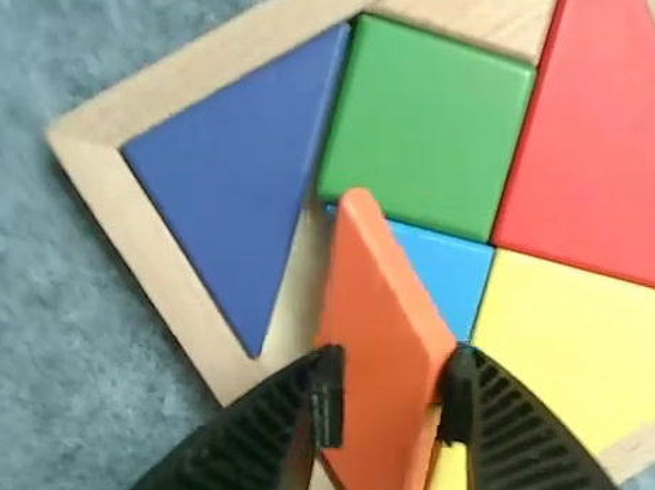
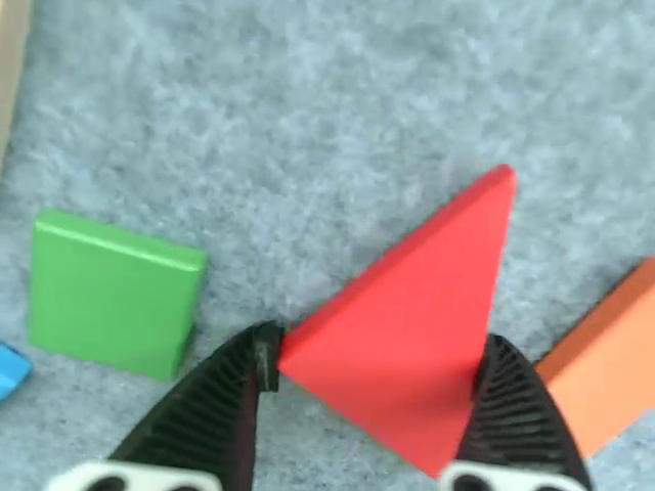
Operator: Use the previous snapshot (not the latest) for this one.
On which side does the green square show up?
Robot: Right
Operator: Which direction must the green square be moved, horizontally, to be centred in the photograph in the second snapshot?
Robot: Right
